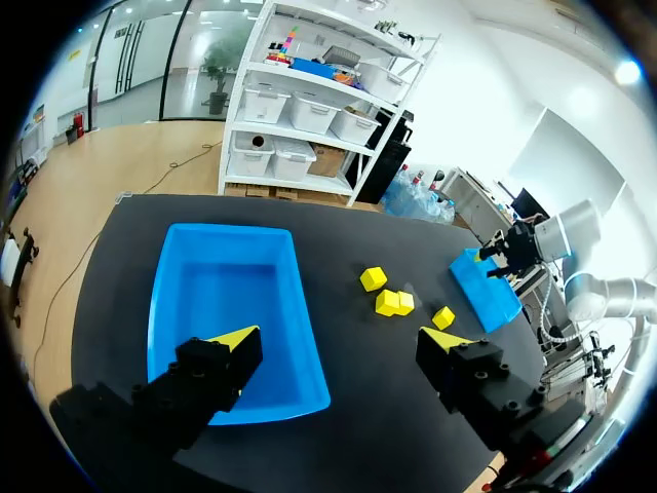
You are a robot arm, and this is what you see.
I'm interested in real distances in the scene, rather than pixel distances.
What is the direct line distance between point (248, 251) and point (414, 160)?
Looks like 251.0 centimeters.
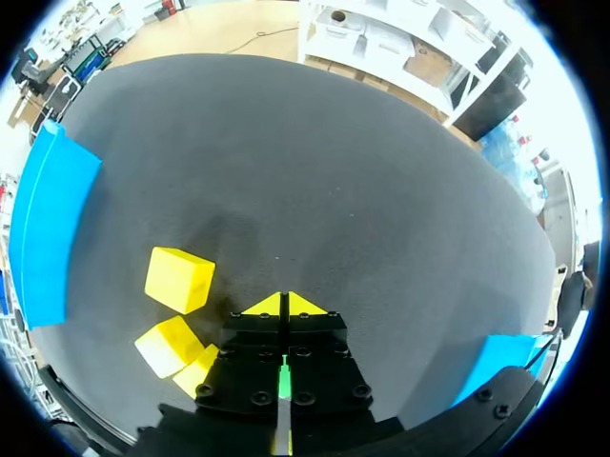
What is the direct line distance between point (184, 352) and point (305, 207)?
Looks like 11.8 centimeters.
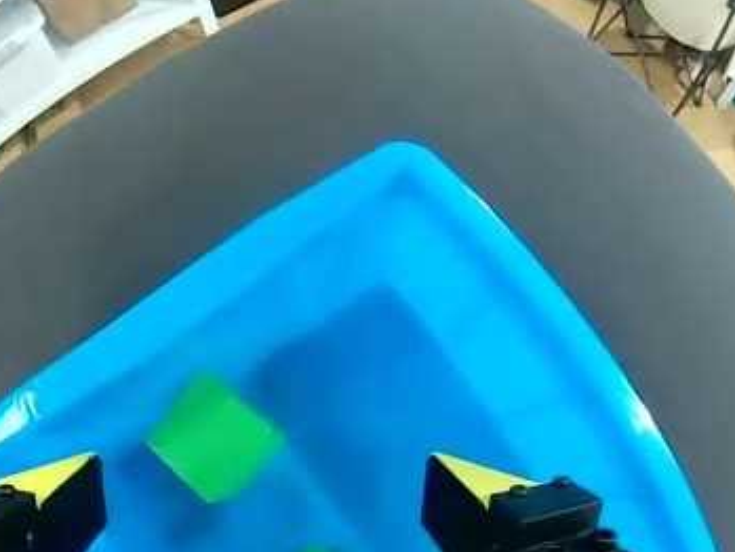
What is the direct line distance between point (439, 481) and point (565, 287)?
Looks like 11.2 centimeters.
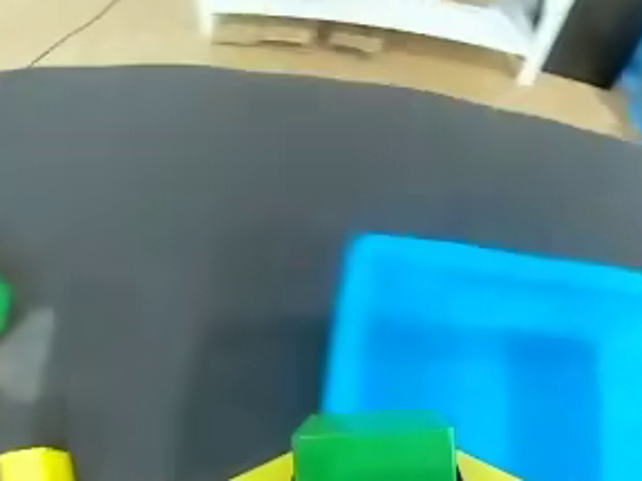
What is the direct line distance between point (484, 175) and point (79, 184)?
Looks like 29.0 centimeters.
